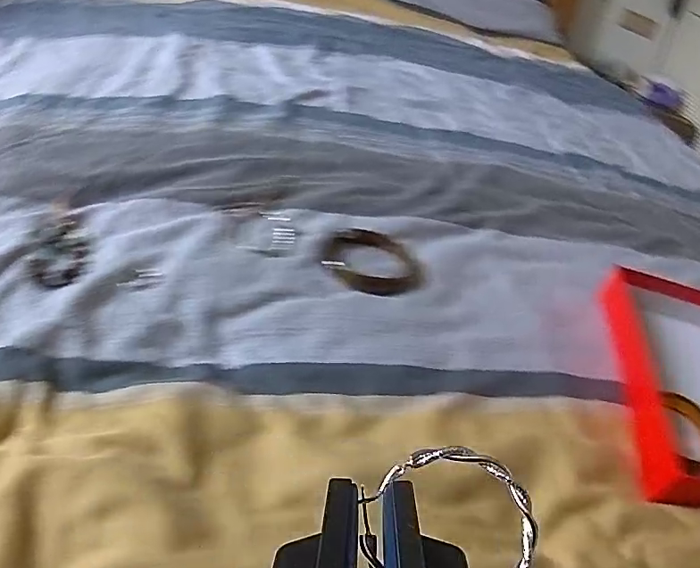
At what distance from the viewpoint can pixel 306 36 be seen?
993 mm

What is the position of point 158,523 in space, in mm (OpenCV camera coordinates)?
(-88, 106, 222)

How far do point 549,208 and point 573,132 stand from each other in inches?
14.28

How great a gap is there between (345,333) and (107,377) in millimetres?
154

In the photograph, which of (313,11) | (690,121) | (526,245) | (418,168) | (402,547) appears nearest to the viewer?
(402,547)

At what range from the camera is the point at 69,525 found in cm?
21.5

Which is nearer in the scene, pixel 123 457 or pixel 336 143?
pixel 123 457

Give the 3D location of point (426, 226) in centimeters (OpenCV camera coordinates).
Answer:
(6.8, -5.3, 49.1)

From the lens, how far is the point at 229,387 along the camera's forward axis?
0.31 m

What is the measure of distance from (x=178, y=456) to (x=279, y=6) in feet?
3.82

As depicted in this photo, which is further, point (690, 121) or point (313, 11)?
point (690, 121)

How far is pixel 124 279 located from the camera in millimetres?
360

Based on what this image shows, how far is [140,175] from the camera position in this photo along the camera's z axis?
47.1 cm

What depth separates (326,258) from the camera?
42.1cm

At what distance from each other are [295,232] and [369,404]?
177mm

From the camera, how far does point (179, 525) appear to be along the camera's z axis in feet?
0.73

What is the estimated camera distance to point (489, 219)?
525mm

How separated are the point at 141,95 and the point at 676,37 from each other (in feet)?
6.91

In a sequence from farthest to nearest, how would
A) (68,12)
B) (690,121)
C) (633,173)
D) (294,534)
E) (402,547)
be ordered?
(690,121), (68,12), (633,173), (294,534), (402,547)

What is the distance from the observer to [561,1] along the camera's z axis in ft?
5.52

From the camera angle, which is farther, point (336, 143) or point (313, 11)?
point (313, 11)

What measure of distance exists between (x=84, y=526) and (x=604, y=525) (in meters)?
0.28

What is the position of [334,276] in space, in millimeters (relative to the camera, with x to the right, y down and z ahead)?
(-11, -5, 405)
